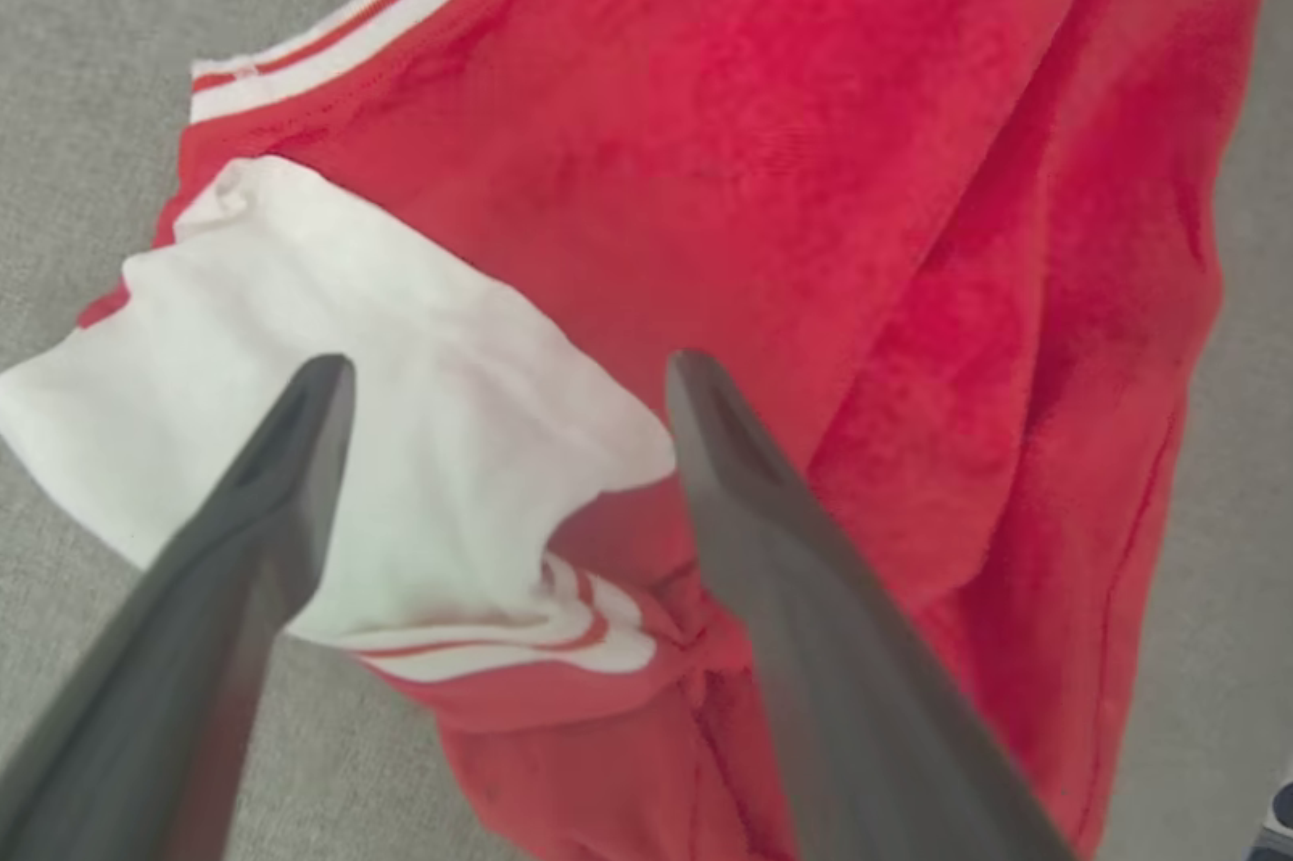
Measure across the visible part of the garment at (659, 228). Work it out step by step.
Physical size ≈ 23.0 cm
Edge pixels: (195, 94), (1185, 380)
Size in pixels = sqrt((1185 - 195)^2 + (380 - 94)^2) = 1030 px
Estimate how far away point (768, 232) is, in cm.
15.5
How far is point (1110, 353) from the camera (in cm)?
16.1
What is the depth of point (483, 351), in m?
0.16
